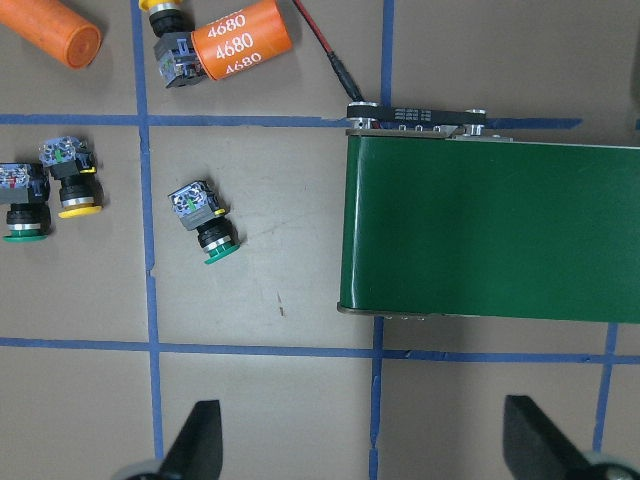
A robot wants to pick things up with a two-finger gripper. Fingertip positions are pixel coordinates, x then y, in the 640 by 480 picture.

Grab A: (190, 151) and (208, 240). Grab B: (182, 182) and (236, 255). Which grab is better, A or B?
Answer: B

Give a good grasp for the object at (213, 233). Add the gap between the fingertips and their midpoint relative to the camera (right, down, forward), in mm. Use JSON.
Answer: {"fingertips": [[185, 233], [234, 204]], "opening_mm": 60, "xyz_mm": [-114, -23, 467]}

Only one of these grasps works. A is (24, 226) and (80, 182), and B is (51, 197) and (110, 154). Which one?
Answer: B

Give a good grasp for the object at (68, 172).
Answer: [[56, 185], [106, 166]]

